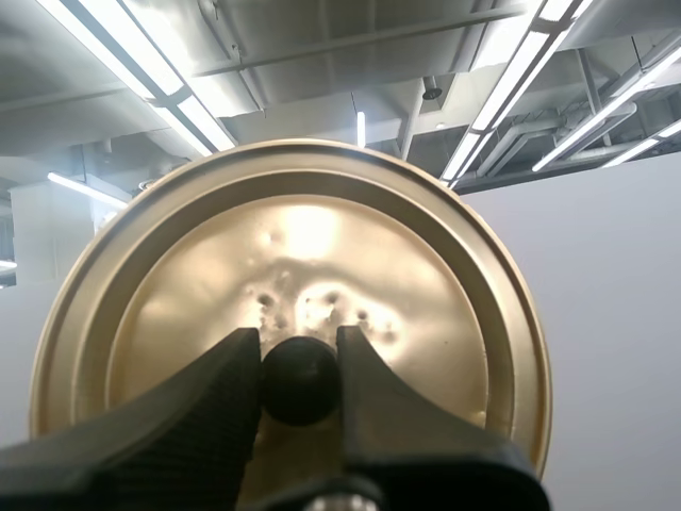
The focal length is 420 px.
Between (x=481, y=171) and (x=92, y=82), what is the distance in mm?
3917

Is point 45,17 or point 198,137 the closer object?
point 45,17

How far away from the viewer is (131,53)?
173.8cm

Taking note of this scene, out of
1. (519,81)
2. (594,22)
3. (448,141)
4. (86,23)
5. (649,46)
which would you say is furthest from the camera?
(448,141)

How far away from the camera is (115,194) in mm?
3553

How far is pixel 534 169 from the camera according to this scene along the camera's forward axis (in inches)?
182.07

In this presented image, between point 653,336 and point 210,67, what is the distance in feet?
7.46

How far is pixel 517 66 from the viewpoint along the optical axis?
2.35 metres

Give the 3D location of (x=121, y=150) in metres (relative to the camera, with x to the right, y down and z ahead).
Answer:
(-1.761, -0.807, 3.195)

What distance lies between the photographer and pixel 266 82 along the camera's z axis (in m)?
2.30

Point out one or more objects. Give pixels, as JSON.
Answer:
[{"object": "golden lid", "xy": [319, 240]}]

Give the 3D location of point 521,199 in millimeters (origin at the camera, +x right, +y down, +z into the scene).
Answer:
(197, -62, 468)

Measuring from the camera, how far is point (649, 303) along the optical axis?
44.1 centimetres

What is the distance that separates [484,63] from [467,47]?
0.822ft

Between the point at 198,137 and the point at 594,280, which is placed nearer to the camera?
the point at 594,280

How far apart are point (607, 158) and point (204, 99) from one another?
419.2 centimetres

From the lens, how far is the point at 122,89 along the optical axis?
2.27 m

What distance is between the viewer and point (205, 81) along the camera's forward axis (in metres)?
2.22
